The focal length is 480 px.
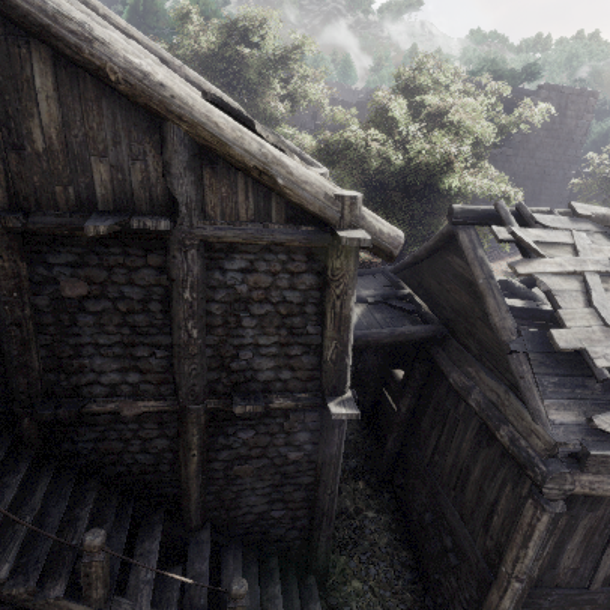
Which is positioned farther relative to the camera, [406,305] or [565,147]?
[565,147]

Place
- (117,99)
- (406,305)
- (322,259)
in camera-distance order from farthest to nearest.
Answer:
1. (406,305)
2. (322,259)
3. (117,99)

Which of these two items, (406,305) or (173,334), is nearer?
(173,334)

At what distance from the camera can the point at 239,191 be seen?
23.3ft

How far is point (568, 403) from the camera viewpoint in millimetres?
7852

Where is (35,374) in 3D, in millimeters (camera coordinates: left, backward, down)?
(4027, -7402, 1069)

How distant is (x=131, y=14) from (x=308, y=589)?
45.4 meters

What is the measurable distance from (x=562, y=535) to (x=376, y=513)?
5.06 meters

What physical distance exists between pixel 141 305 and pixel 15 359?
1.95m

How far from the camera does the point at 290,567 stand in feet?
32.3

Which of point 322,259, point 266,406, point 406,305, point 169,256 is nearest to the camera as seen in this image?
point 169,256

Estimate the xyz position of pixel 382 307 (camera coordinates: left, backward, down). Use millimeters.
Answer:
(-2124, -12963, 87)

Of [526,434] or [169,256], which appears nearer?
[169,256]

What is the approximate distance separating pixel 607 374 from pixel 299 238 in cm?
552

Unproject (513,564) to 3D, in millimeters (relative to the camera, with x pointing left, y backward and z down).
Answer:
(-3442, -7550, 4288)

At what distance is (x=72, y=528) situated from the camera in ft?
23.6

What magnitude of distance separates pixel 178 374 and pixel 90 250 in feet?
7.40

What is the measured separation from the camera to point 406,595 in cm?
1017

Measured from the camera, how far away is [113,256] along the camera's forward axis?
706 cm

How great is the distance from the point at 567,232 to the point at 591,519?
5595mm

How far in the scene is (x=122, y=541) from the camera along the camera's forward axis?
7551 millimetres

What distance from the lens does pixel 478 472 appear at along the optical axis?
8900 millimetres

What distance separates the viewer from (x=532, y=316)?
13.7 metres
